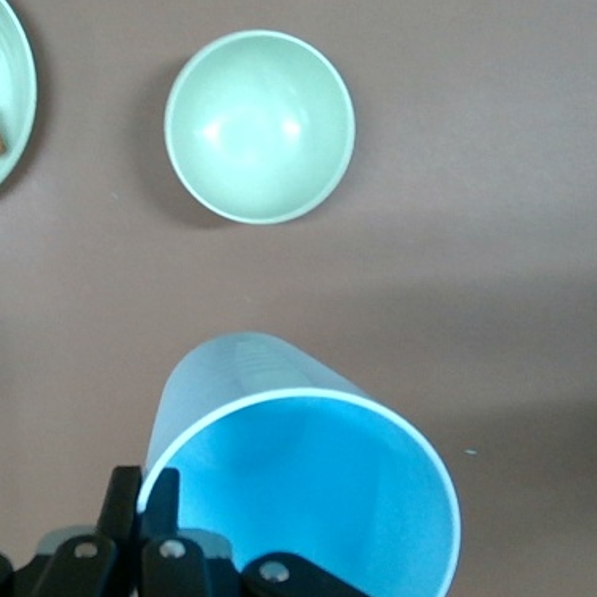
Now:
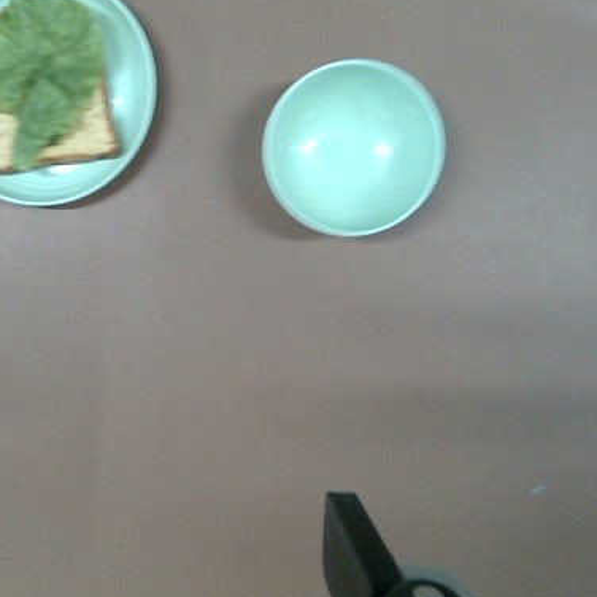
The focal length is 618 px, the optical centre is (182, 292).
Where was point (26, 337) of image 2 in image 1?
out of view
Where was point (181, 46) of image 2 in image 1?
[61, 25]
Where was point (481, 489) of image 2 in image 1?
hidden
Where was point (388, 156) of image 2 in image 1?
[297, 133]
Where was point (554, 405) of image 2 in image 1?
[480, 369]
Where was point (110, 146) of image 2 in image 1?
out of view
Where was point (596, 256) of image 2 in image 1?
[507, 217]
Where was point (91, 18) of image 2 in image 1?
out of view
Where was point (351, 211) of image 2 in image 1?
[265, 195]
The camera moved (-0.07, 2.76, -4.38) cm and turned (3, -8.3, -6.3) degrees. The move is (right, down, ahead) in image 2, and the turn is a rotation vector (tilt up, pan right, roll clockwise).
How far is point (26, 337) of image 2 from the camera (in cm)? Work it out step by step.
Match in image 1: out of view, so can't triangulate
Estimated depth ≈ 56.3 cm
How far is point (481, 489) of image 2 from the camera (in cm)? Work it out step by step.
Match in image 1: hidden, so can't triangulate
Estimated depth ≈ 53.5 cm
